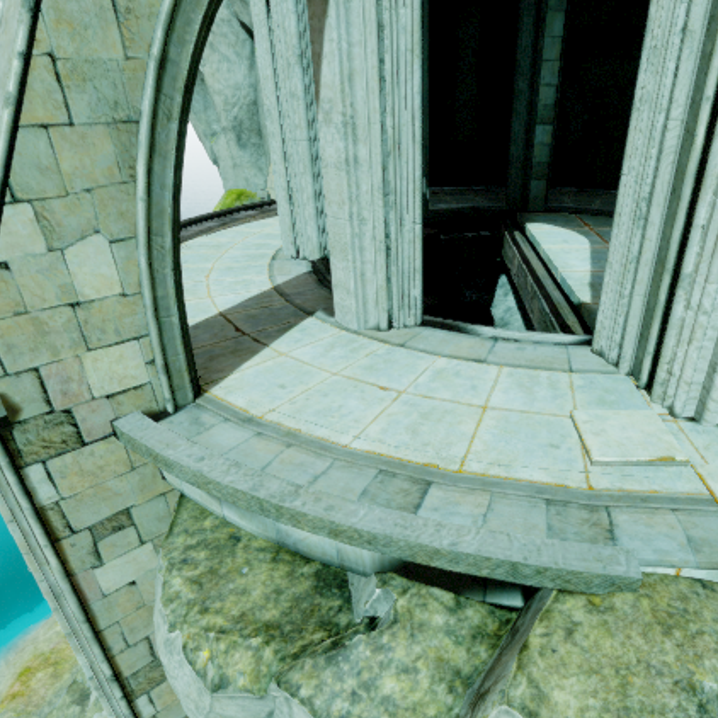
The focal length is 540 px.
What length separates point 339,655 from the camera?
3.60m

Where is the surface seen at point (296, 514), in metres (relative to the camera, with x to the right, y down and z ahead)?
(-0.42, 1.12, 3.85)

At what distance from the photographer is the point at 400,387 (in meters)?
5.58

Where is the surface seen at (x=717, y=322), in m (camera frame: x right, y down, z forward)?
(3.04, -0.31, 4.32)

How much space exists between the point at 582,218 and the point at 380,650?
11.9m

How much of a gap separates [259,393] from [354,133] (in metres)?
2.92

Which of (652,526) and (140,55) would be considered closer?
(652,526)

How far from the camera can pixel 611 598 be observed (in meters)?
3.06

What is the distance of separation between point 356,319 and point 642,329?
10.9 ft

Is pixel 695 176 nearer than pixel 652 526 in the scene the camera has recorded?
No

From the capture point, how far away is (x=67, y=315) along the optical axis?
15.4 feet

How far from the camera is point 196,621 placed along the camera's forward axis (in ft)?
13.4

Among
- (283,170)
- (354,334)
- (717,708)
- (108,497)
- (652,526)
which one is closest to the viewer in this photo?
(717,708)

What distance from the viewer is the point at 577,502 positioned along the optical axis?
12.4 ft

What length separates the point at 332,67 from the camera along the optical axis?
5.85 meters

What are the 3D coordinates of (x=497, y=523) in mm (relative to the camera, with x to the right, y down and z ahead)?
(987, 1169, 3662)

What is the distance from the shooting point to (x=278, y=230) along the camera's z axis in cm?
1229

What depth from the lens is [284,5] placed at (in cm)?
847

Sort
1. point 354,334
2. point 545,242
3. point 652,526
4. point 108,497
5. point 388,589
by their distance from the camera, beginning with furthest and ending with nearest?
point 545,242 → point 354,334 → point 108,497 → point 388,589 → point 652,526

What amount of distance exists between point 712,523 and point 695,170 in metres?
2.85

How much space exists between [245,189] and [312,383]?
42.7 feet

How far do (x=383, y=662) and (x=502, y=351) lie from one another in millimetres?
3778

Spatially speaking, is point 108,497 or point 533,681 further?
point 108,497
